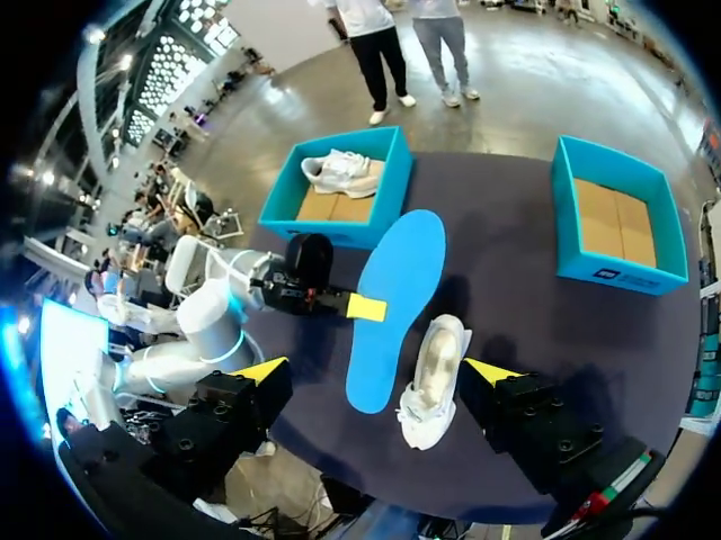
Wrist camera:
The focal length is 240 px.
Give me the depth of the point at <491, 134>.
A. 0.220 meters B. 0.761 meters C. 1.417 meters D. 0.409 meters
C
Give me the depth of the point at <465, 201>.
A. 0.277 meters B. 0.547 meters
B
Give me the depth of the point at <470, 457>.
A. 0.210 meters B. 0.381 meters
B
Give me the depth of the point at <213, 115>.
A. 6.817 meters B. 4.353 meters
B
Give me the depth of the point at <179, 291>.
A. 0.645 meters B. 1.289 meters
B
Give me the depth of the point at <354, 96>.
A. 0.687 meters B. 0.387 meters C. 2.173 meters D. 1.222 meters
C
